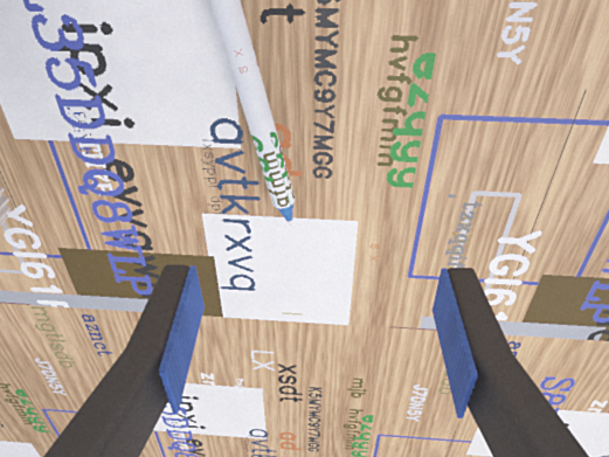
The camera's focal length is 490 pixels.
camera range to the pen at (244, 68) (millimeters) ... 151
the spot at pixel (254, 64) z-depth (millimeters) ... 152
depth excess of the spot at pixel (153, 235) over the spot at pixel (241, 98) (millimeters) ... 52
